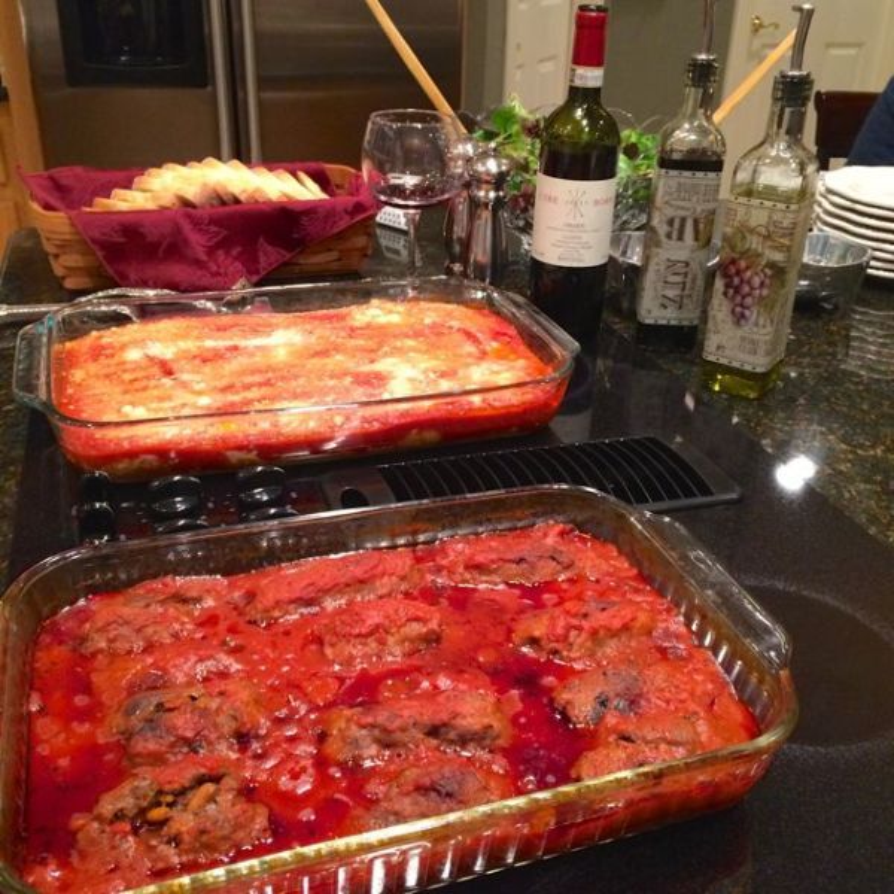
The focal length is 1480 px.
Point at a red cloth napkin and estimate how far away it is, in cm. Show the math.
Pixel: (195, 228)
Opposite edges: (32, 195), (368, 216)
Size in the image = sqrt((368 - 32)^2 + (216 - 195)^2) = 337 px
Actual size: about 28.3 cm
Distance from the camera = focal length * actual size / size in the image = 1480 * 28.3 / 337 = 124.3 cm
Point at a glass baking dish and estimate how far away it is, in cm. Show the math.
Pixel: (286, 420)
Opposite edges: (18, 398), (568, 376)
Size in the image = sqrt((568 - 18)^2 + (398 - 376)^2) = 550 px
Actual size: about 37.3 cm
Distance from the camera = focal length * actual size / size in the image = 1480 * 37.3 / 550 = 100.4 cm
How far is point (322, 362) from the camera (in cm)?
107.0
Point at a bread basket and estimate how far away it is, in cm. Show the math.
Pixel: (300, 265)
Opposite edges: (46, 254), (371, 242)
Size in the image = sqrt((371 - 46)^2 + (254 - 242)^2) = 325 px
Actual size: about 27.4 cm
Distance from the camera = focal length * actual size / size in the image = 1480 * 27.4 / 325 = 124.8 cm
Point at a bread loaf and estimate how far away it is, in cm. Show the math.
Pixel: (209, 188)
Opposite edges: (87, 209), (313, 182)
Size in the image = sqrt((313 - 87)^2 + (209 - 182)^2) = 228 px
Actual size: about 19.8 cm
Distance from the camera = focal length * actual size / size in the image = 1480 * 19.8 / 228 = 128.5 cm
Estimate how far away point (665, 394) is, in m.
1.11
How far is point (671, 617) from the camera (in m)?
0.84
